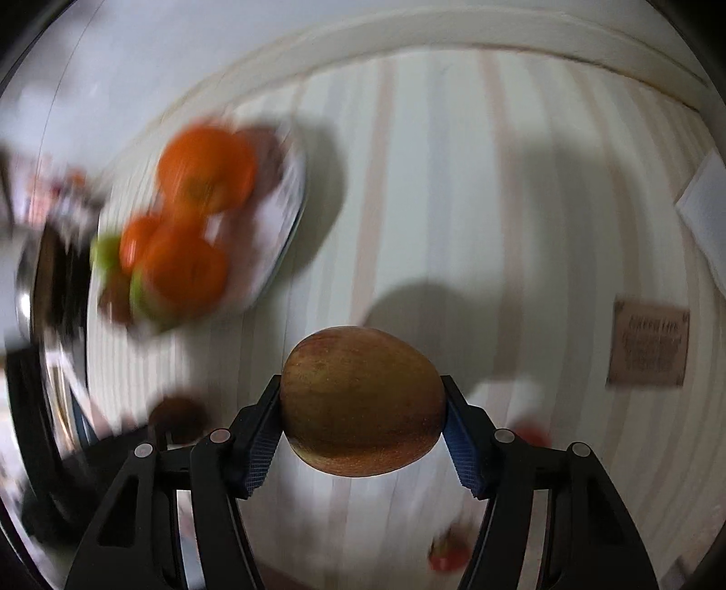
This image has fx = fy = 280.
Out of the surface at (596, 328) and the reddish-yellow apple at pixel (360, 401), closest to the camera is the reddish-yellow apple at pixel (360, 401).
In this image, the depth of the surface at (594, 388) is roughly 11.0 centimeters.
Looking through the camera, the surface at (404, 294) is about 15.5 centimeters away.
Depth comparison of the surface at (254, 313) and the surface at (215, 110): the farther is the surface at (215, 110).
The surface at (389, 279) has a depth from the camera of 15.9 centimeters.
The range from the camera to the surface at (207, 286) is 15.1 centimeters.
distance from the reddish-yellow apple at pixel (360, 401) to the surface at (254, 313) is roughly 13.6 centimeters
